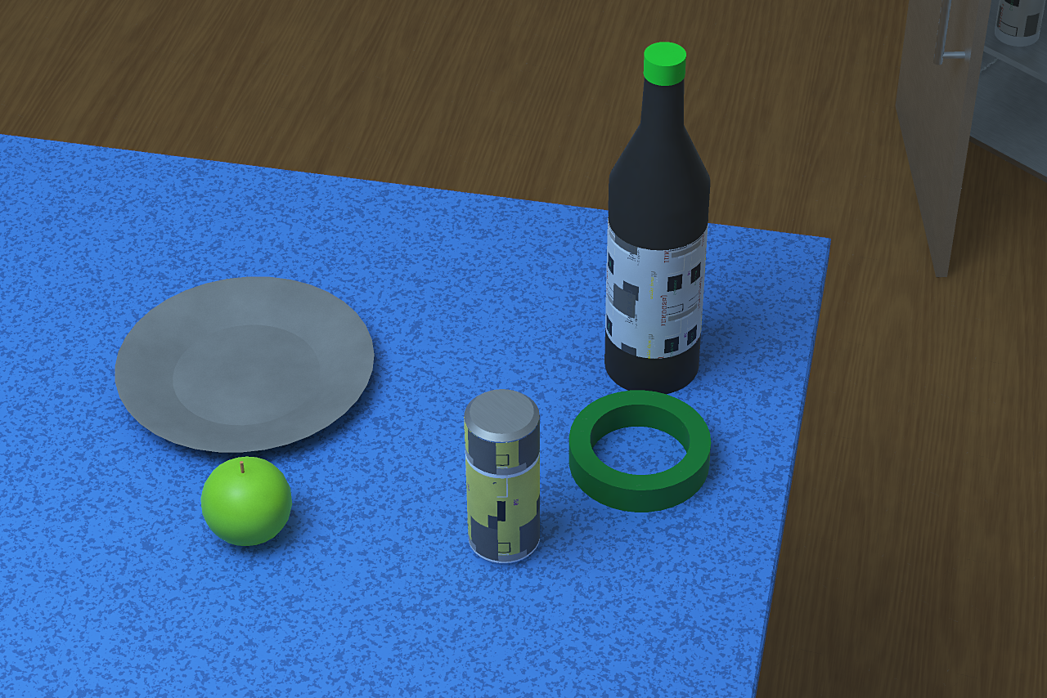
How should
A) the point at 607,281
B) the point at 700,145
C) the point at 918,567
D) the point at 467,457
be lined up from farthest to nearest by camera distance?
the point at 700,145 → the point at 918,567 → the point at 607,281 → the point at 467,457

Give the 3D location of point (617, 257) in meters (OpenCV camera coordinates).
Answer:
(0.072, -0.070, 1.689)

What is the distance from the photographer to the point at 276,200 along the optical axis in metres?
1.951

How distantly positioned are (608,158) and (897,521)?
734 millimetres

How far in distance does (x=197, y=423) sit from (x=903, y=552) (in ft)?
3.324

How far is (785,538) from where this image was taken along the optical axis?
2489 mm

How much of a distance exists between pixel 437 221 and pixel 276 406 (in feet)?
0.862

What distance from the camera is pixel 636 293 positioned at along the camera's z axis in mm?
1699

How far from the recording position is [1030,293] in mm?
2790

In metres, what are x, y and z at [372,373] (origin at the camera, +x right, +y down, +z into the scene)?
(-0.121, 0.019, 1.788)

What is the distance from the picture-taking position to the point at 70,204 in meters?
1.949

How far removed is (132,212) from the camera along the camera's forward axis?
1940 millimetres

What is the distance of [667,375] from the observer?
175.3cm

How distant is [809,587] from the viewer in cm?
243.5

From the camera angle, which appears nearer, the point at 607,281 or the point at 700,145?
the point at 607,281

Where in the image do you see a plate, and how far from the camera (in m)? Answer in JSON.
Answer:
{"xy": [244, 364], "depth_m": 1.790}

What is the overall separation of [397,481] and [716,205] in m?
1.306
